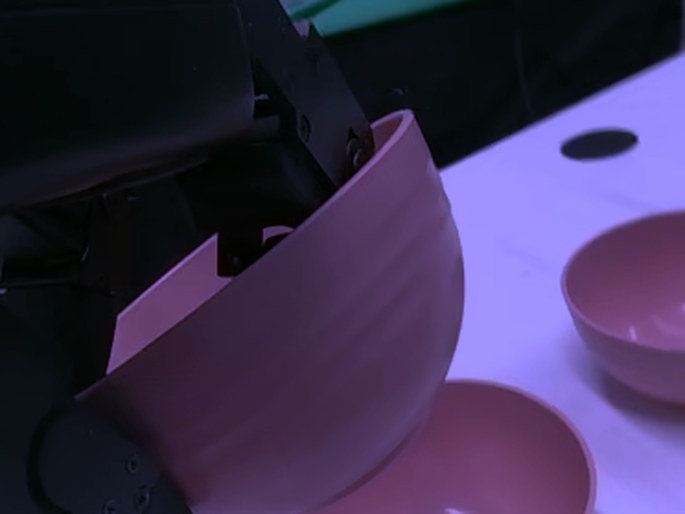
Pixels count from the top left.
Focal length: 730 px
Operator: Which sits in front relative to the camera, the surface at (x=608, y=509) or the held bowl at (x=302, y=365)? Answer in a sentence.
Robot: The nearer one is the held bowl at (x=302, y=365).
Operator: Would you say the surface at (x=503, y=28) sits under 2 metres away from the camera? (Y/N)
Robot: Y
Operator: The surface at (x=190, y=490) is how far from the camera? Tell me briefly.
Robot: Looks like 0.126 metres.
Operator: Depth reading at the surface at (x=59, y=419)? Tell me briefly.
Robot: 0.098 metres, roughly.
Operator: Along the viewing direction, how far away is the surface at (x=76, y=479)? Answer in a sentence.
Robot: I'd say 0.100 metres.
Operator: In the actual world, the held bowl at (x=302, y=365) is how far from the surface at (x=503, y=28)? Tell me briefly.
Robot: Somewhere around 0.896 metres.
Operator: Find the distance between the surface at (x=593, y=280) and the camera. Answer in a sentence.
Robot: It's roughly 0.402 metres from the lens.
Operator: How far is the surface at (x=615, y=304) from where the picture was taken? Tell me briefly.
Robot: Roughly 0.409 metres from the viewpoint.
